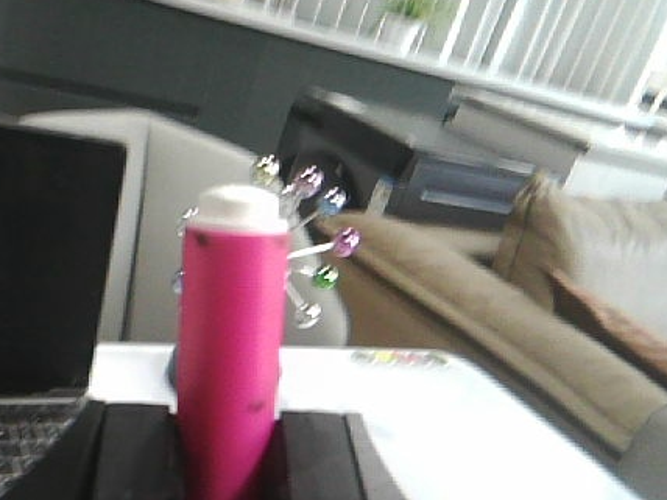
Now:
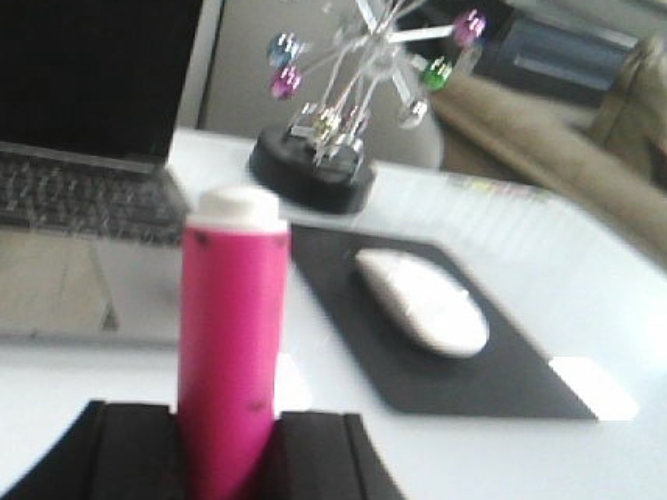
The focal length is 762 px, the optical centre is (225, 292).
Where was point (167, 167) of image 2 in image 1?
[90, 394]
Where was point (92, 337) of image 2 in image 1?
out of view
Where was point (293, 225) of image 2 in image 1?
hidden
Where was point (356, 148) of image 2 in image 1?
hidden
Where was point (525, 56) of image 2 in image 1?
[432, 191]
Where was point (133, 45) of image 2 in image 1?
[48, 301]
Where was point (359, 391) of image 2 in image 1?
out of view
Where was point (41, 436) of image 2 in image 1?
out of view
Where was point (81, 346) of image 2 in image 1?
out of view
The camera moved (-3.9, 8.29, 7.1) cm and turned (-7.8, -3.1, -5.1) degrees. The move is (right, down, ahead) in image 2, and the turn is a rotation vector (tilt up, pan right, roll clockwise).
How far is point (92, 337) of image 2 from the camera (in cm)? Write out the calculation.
Same point in image 1: out of view, so can't triangulate
Estimated depth ≈ 38.0 cm
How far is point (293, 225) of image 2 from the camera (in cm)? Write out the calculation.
Same point in image 1: hidden, so can't triangulate
Estimated depth ≈ 57.8 cm
